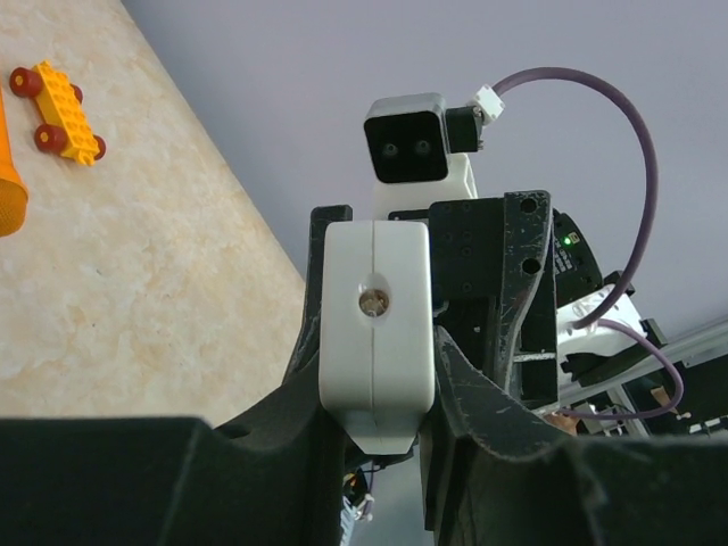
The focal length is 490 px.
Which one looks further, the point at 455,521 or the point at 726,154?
the point at 726,154

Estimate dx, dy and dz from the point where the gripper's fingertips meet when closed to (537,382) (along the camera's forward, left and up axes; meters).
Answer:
(0.069, -0.071, -0.030)

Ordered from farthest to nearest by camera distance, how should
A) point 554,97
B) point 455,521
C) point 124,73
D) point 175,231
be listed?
point 554,97
point 124,73
point 175,231
point 455,521

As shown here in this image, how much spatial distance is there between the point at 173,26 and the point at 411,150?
0.75 m

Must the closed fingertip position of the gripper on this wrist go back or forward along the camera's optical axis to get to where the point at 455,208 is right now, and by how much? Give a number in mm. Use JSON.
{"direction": "forward", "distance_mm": 100}

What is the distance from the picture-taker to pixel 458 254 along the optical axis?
24.3 cm

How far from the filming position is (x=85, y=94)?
1.968 ft

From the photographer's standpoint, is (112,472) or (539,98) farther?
(539,98)

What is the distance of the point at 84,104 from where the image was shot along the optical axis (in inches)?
23.23

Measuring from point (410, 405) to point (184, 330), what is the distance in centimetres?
51.8

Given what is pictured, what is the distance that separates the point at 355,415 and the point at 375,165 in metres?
0.20

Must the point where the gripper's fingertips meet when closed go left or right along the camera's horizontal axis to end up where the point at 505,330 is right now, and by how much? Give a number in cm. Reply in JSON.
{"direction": "right", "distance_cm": 4.7}

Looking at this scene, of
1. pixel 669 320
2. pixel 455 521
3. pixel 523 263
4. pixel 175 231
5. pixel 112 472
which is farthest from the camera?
pixel 669 320

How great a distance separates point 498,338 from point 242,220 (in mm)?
651

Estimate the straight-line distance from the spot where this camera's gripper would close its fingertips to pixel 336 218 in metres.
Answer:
0.12

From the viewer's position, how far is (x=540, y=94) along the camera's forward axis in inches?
29.67

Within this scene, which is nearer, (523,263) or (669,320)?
(523,263)

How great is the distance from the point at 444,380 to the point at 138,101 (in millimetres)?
719

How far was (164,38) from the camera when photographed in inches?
32.95

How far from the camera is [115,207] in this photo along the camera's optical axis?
554 millimetres

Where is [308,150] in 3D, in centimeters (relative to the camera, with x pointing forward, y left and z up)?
(85.2, 9.4, 21.1)

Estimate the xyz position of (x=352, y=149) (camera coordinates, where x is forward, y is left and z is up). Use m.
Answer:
(0.839, 0.019, 0.210)

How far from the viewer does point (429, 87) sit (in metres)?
0.78

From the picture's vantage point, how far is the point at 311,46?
79.8 centimetres

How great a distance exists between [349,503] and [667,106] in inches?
29.45

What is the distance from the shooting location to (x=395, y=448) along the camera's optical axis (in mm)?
125

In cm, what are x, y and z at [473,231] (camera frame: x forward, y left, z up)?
(24.3, -5.5, 2.1)
